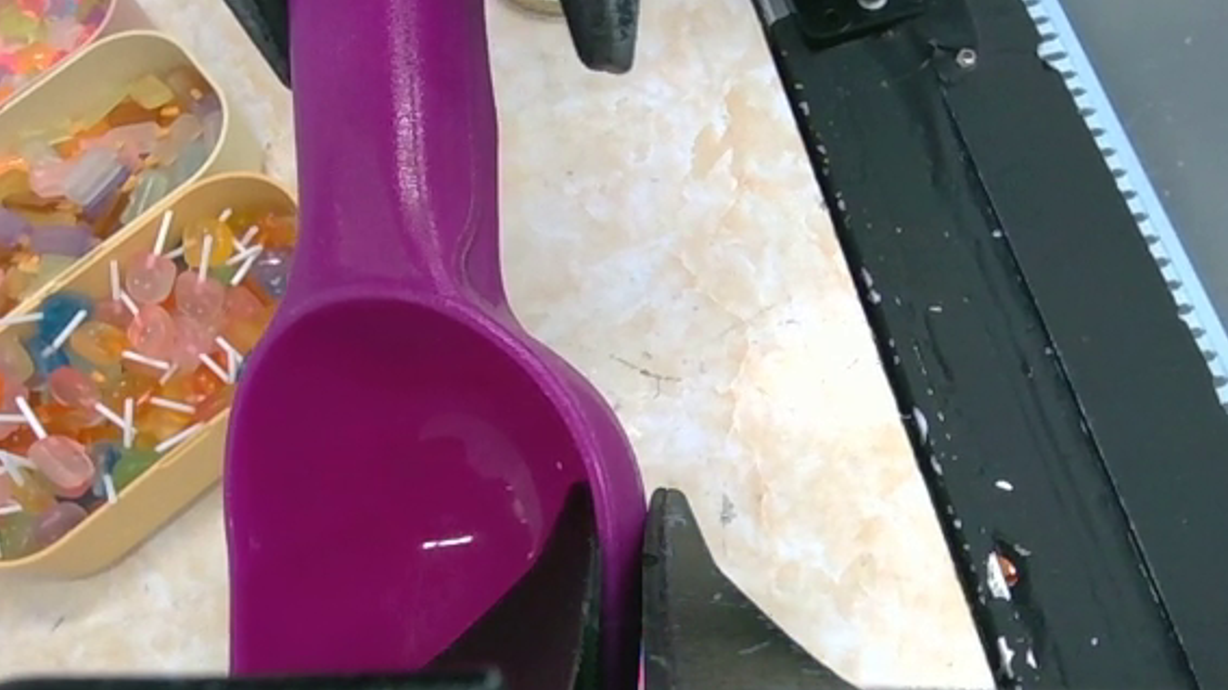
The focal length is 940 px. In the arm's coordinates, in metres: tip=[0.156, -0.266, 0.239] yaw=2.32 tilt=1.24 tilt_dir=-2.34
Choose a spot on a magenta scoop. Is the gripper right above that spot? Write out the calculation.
Magenta scoop: pixel (421, 432)
Going straight down, the gripper lands at: (631, 512)
Offset right in the image ≈ -0.029 m
Offset up in the image ≈ 0.008 m
Image right, in the arm's axes = (cos(yaw), sin(yaw)) = (cos(2.32), sin(2.32)) = (-0.681, 0.732)
Image up, in the arm's axes = (-sin(yaw), cos(yaw)) = (-0.732, -0.681)
Move = offset right × image right + offset up × image up = -0.029 × (-0.681, 0.732) + 0.008 × (-0.732, -0.681) = (0.014, -0.027) m
Target = tip + move = (0.156, -0.266) + (0.014, -0.027) = (0.170, -0.293) m
Distance to move = √(0.014² + (-0.027)²) = 0.030 m
Lined up (within 0.02 m)? 0.030 ≥ 0.02, so no
